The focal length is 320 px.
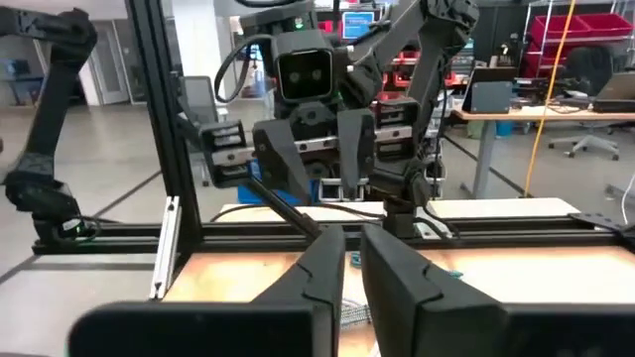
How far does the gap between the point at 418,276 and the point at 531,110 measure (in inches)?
91.41

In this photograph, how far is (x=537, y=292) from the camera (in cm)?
43.7

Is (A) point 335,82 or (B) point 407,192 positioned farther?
(B) point 407,192

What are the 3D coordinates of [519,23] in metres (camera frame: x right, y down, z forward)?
(2.495, -1.950, 3.941)

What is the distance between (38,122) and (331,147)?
0.537 meters

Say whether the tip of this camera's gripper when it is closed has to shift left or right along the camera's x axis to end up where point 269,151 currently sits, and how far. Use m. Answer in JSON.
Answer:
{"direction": "left", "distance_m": 0.048}

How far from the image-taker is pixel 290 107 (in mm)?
270

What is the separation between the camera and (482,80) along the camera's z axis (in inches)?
75.46

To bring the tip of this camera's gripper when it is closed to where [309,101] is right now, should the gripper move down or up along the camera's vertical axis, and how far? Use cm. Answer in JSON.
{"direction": "up", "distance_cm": 8.5}

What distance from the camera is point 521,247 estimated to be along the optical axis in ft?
1.750

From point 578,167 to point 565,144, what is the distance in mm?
756

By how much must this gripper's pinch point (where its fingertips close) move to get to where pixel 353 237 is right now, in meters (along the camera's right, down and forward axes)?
(0.048, 0.079, 0.430)

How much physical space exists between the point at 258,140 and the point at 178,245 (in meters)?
0.369

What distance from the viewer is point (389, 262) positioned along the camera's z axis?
0.075 m

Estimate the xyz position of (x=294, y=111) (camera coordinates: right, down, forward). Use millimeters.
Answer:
(-21, -57, 266)

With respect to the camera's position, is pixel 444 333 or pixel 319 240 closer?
pixel 444 333

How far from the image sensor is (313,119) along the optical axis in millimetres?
264

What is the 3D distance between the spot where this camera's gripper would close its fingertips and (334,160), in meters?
0.163

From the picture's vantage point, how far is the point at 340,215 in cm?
64.9

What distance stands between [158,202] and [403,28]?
262.9cm

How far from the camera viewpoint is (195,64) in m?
3.991

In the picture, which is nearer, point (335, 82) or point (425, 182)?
point (335, 82)

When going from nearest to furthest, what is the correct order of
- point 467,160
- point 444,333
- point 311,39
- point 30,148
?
point 444,333 < point 311,39 < point 30,148 < point 467,160

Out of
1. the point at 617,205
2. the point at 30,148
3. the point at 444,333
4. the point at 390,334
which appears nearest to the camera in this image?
the point at 444,333

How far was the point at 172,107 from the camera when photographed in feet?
1.514

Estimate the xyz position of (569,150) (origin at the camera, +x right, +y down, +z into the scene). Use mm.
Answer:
(2773, -327, 3510)

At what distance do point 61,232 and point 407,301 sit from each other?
2.252 feet
